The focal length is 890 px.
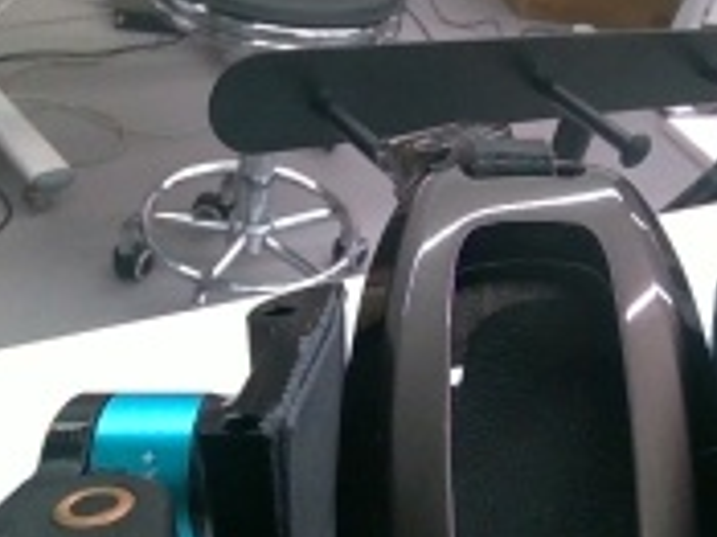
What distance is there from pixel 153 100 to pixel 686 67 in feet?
5.42

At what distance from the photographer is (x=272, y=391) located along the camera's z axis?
8.7cm

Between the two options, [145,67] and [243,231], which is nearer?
[243,231]

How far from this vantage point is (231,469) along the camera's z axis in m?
0.08

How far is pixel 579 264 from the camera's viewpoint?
114 millimetres

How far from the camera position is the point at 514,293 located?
114 mm

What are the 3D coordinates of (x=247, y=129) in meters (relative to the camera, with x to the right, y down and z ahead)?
(-0.024, -0.031, 0.210)

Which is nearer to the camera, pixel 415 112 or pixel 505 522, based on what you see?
pixel 505 522

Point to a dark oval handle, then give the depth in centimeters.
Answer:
(534, 534), 9.4 centimeters

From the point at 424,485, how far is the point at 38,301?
1.32 metres

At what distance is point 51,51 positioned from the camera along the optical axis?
191.3 centimetres

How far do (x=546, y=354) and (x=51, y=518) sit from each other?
0.06 meters

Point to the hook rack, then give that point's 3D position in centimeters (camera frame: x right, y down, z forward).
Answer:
(546,75), at (5.2, -5.3, 24.6)

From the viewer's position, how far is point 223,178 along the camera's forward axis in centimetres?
156.0

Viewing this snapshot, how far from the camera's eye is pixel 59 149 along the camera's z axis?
163.7cm

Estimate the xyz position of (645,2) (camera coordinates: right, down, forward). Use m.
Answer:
(0.837, -0.770, 2.582)

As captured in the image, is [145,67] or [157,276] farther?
[145,67]

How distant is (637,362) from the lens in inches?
3.98

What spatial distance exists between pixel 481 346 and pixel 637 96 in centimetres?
18.3
